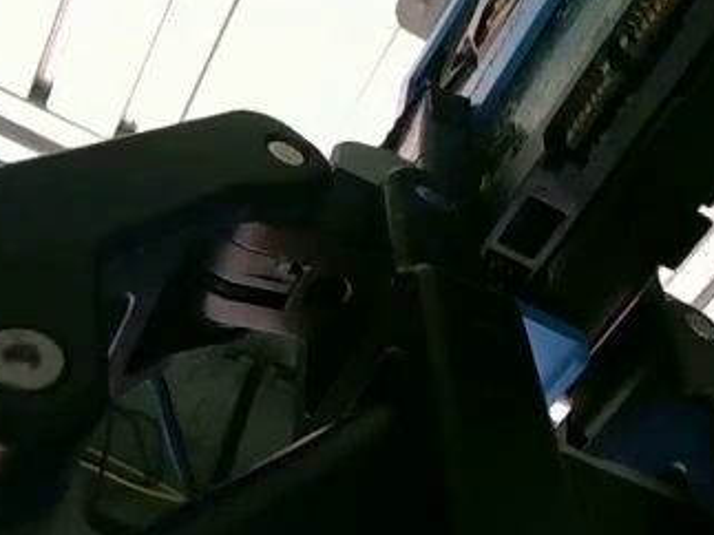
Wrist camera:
1. distance from camera to the point at (359, 242)? (Unit: centimeters) Return JSON.
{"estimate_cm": 11.9}
2. Need the farther of the point at (509, 160) and the point at (40, 45) from the camera. Return JSON.
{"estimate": "point at (40, 45)"}
3. Need depth of the point at (593, 21) from the camera. (Unit: centimeters) Return JSON.
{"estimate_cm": 11.5}
4. For this image, determine the depth of the point at (498, 67). (Unit: centimeters) Return JSON.
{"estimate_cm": 14.8}
5. Now find how far the point at (303, 308) is from the point at (359, 242). (Unit: centimeters) Return JSON.
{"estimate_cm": 1.1}
6. Tell me the distance between the camera and the point at (303, 308). (Unit: centimeters) Return JSON.
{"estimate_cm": 11.7}
